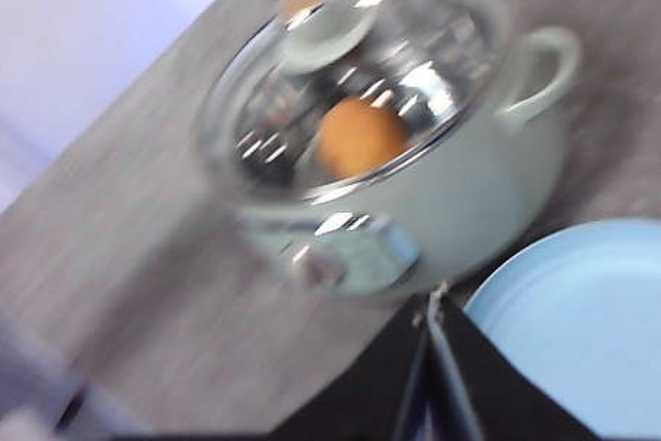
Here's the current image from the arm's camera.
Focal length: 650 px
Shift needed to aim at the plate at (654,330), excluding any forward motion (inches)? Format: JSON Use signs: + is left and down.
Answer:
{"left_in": -5.2, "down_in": 5.8}
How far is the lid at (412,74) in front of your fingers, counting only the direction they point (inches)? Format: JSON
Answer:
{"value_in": 15.8}
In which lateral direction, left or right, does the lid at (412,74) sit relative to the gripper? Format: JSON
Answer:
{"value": "left"}
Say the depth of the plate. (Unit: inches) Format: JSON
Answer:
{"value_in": 15.1}
